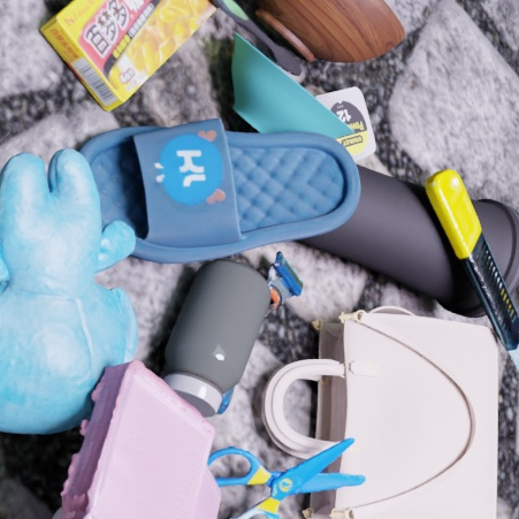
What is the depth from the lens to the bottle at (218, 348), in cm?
76.8
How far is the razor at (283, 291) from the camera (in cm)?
81.7
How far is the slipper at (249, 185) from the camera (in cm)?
75.8
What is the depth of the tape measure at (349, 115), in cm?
91.1
